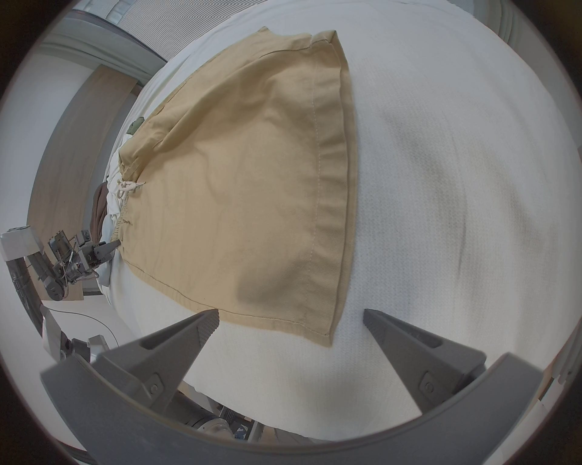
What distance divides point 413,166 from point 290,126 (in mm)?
97

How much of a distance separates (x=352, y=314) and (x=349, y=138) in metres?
0.118

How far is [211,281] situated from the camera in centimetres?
13.6

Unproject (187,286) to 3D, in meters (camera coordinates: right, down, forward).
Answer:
(-0.114, 0.059, 0.151)

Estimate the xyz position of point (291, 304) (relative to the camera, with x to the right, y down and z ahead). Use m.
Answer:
(0.000, 0.051, 0.106)

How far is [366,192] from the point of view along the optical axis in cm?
9.3

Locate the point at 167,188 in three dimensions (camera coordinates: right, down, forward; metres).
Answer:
(-0.176, -0.065, 0.186)

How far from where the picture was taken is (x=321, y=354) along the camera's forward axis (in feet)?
0.312

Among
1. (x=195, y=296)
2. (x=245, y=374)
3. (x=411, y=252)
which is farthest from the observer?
(x=195, y=296)

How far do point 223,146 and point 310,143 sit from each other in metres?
0.096

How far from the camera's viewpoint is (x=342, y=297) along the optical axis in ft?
0.308

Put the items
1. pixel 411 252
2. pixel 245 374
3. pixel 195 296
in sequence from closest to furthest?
pixel 411 252, pixel 245 374, pixel 195 296

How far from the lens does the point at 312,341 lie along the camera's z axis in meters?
0.098

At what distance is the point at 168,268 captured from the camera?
171mm

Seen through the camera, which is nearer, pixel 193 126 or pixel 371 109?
pixel 371 109

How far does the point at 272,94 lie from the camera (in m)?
0.117

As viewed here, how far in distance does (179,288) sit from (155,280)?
74mm

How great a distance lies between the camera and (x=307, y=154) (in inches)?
4.29

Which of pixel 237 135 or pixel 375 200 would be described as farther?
pixel 237 135

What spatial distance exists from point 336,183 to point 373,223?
35 millimetres

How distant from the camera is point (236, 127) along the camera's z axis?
5.54 inches

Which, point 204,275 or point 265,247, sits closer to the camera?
point 265,247

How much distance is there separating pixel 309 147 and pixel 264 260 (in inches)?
3.59
